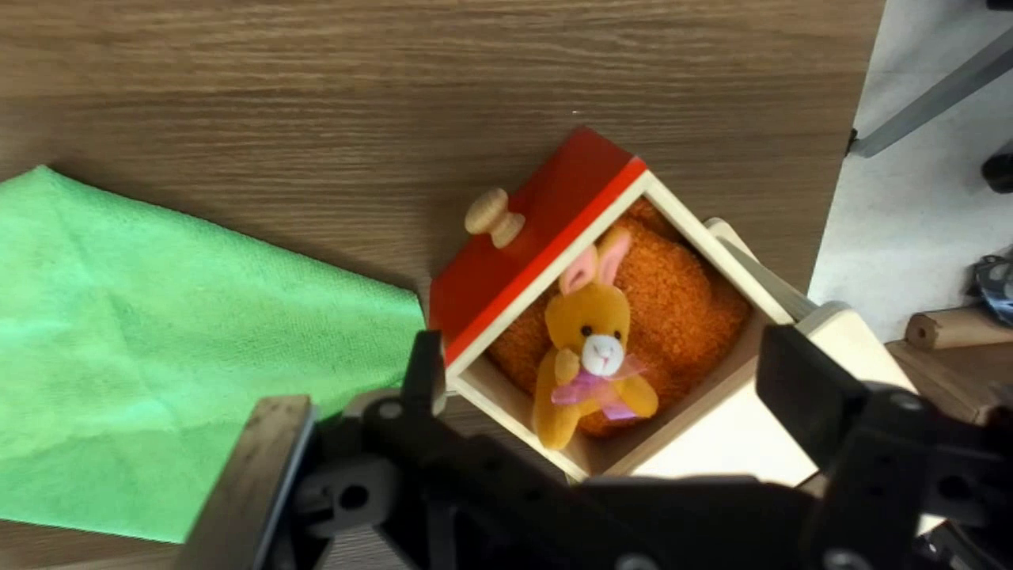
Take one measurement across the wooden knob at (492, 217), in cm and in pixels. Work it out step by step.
Actual span ≈ 2.4 cm
Endpoints: (475, 200), (513, 238)
Span in the image = √((513 − 475)² + (238 − 200)²) = 54 px
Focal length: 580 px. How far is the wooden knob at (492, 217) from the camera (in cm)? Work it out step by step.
Distance from the camera = focal length × actual span / span in the image = 580 × 2.4 / 54 = 25.8 cm
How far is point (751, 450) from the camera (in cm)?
24.8
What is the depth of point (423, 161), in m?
0.30
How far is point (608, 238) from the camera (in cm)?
25.2
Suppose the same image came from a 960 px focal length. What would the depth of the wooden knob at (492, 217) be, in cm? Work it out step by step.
Distance from the camera = focal length × actual span / span in the image = 960 × 2.4 / 54 = 42.7 cm
